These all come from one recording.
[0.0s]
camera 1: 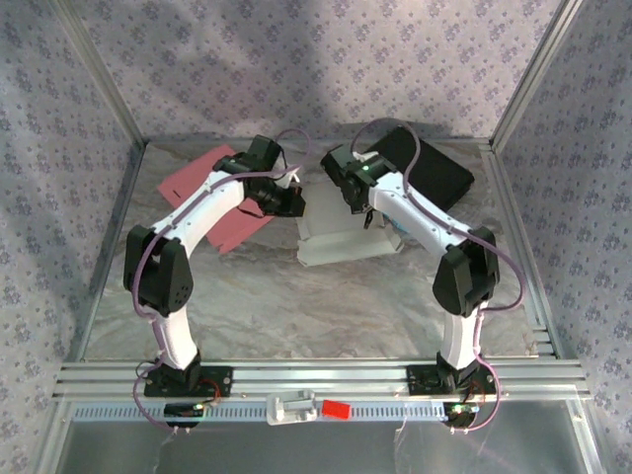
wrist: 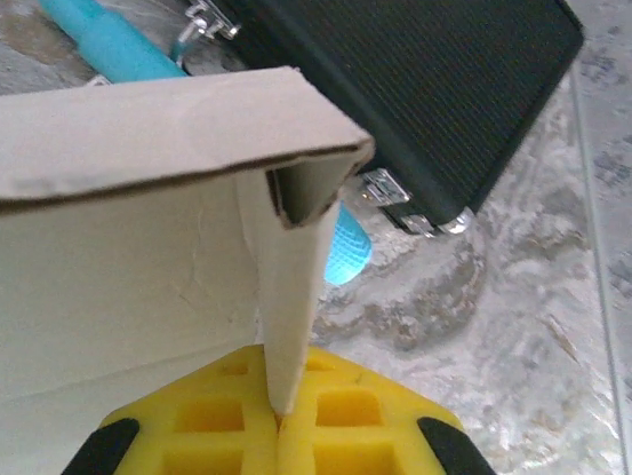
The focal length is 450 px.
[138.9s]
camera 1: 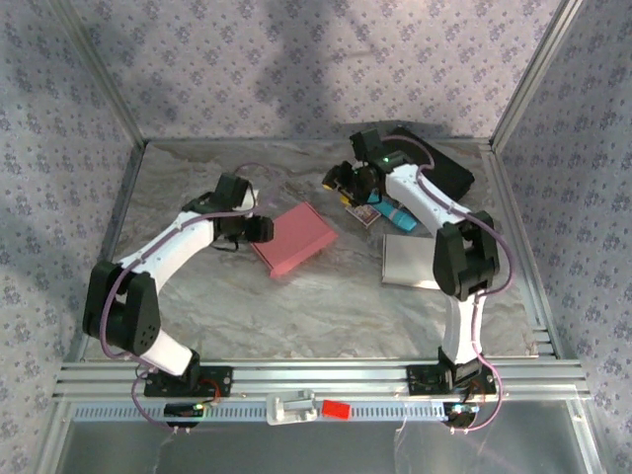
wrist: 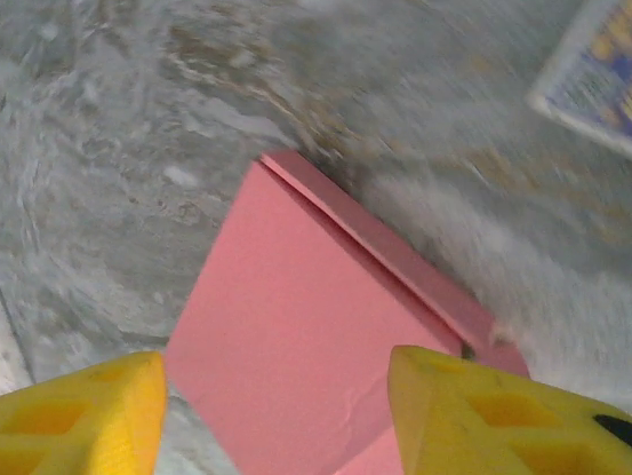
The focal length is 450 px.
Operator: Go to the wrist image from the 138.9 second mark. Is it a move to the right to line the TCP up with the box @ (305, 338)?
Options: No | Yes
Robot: Yes
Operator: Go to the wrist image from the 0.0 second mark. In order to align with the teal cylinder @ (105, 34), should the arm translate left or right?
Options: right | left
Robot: left
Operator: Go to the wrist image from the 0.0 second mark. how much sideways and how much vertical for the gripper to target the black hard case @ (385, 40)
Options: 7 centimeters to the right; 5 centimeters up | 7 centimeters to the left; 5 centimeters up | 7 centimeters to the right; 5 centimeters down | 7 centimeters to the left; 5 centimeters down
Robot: 7 centimeters to the right; 5 centimeters up
